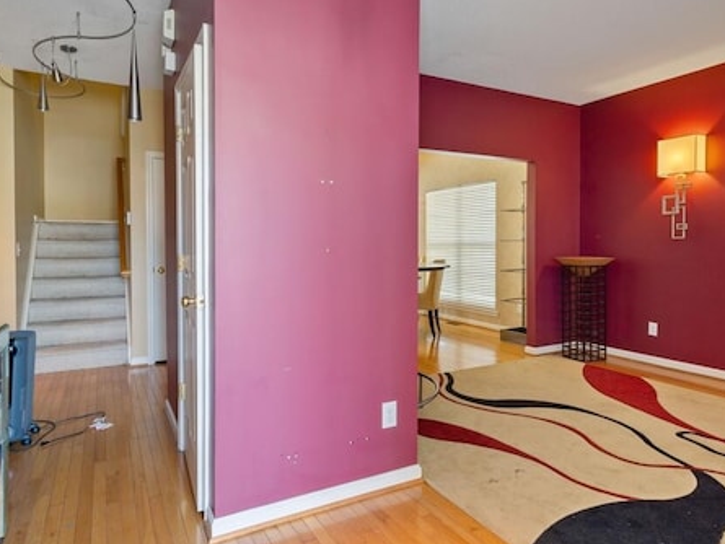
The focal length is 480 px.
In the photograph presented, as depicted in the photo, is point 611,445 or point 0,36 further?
point 0,36

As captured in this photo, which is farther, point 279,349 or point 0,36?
point 0,36

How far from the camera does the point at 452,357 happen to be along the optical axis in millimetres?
4935

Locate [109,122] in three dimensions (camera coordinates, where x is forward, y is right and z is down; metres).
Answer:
(6.55, -3.44, -2.05)

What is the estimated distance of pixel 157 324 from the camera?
15.6 feet

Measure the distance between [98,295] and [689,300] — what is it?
5840 millimetres

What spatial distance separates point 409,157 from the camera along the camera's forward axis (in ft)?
7.58

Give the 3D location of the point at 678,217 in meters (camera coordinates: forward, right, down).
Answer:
(4.33, 2.89, -0.50)

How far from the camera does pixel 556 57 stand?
3.85 meters

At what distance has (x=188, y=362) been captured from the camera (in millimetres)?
2421

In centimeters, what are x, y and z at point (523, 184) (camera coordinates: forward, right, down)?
(593, 202, -109)

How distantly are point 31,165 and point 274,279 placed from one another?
4599 mm

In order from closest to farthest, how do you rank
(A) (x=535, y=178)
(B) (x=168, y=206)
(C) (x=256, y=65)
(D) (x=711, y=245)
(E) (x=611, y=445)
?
(C) (x=256, y=65)
(E) (x=611, y=445)
(B) (x=168, y=206)
(D) (x=711, y=245)
(A) (x=535, y=178)

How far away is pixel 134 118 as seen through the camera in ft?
9.17

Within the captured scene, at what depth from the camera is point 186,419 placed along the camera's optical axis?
2.55 meters

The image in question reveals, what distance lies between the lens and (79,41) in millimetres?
3598

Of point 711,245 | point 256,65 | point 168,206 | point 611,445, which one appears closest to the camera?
point 256,65

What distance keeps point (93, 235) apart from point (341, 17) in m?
5.01

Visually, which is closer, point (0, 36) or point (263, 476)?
point (263, 476)

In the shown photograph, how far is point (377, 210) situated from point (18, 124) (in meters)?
3.96

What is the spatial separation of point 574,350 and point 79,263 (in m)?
5.46

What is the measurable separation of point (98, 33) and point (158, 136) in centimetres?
123

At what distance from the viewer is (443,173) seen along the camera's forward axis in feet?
24.0
